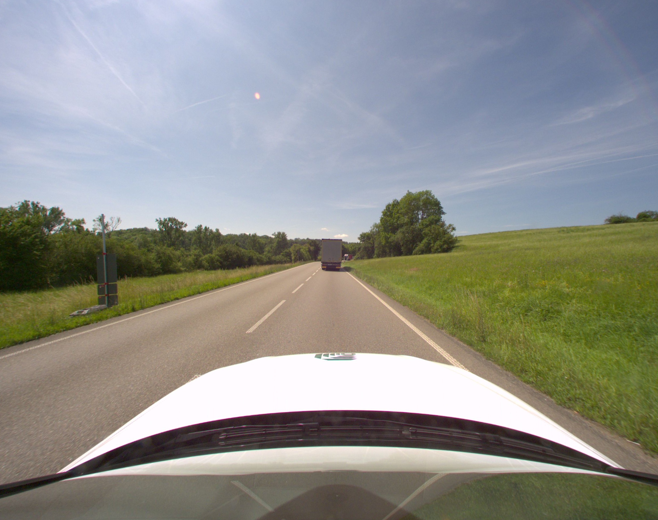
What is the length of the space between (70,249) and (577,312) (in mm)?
43586

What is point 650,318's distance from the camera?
433 centimetres

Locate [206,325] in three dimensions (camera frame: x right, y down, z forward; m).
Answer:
(-2.76, 1.47, 5.73)

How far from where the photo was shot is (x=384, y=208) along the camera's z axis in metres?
77.9

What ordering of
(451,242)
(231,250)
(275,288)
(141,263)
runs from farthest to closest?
(231,250) → (451,242) → (141,263) → (275,288)

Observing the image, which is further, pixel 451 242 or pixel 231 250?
pixel 231 250

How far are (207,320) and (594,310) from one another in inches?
338

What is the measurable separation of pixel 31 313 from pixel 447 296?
42.9 ft

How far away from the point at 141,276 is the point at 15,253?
1712 cm

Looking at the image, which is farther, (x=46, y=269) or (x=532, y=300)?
(x=46, y=269)

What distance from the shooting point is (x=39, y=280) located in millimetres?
25675

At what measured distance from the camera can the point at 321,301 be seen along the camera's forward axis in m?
8.71

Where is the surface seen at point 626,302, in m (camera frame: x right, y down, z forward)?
(6.54, 0.92, 5.46)

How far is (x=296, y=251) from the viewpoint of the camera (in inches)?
2649

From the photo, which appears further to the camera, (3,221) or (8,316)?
(3,221)

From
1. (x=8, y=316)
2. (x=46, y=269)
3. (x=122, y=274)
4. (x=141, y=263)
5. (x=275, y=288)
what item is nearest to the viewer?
(x=8, y=316)

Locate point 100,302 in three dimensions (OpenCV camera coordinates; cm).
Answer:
(-700, 129, 780)

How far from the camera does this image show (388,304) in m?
8.10

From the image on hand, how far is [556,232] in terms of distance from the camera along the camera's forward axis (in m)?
52.4

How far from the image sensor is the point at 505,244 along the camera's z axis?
1667 inches

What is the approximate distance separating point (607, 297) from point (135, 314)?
12.0 meters

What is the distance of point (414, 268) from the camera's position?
71.4 ft

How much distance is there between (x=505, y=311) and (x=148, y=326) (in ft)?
28.9
